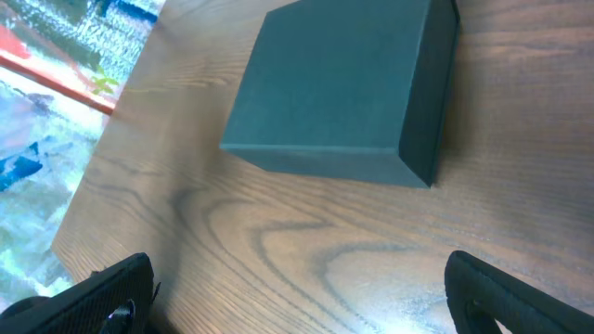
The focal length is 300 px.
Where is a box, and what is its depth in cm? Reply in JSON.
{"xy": [337, 117], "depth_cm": 23.9}
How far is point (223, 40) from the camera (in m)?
0.592
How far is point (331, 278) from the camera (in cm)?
28.8
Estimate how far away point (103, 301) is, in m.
0.075
